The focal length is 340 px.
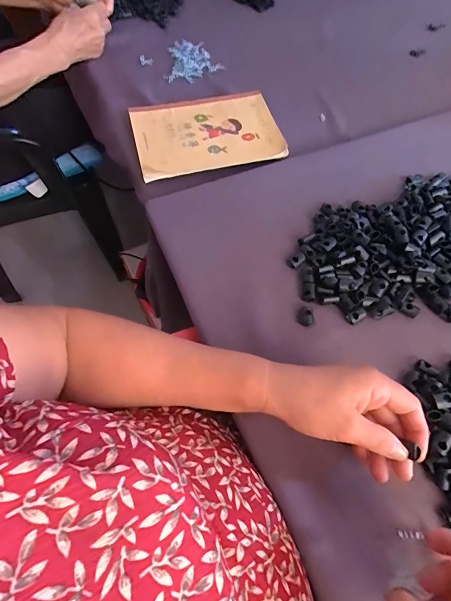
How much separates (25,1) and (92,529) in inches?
36.45

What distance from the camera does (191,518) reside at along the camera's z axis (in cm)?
18.1

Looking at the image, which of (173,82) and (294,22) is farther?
(294,22)

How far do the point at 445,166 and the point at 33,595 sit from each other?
24.17 inches

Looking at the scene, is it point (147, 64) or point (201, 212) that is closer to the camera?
point (201, 212)

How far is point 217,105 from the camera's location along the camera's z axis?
0.55 meters

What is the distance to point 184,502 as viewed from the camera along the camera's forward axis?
0.602 feet

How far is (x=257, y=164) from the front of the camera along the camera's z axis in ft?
1.61

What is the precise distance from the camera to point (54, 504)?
0.16 meters

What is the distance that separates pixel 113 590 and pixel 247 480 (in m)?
0.14

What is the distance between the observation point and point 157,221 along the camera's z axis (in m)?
0.43

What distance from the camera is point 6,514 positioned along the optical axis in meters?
0.15

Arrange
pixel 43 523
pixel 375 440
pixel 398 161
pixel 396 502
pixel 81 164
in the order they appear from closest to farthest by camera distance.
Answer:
pixel 43 523 → pixel 375 440 → pixel 396 502 → pixel 398 161 → pixel 81 164

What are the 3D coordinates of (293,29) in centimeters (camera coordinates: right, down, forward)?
(14.8, -59.2, 75.2)

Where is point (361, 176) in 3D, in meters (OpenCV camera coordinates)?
(0.182, -0.167, 0.461)

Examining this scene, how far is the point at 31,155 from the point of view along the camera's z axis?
23.79 inches

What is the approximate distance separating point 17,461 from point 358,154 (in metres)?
0.49

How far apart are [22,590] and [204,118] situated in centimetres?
56.2

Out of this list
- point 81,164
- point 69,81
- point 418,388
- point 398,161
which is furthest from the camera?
point 81,164

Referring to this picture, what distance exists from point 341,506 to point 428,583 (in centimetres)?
7.5

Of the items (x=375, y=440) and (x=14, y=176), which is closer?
(x=375, y=440)

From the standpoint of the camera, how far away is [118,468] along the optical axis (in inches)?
6.81

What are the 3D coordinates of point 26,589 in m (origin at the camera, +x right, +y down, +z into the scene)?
(-0.080, 0.116, 0.138)
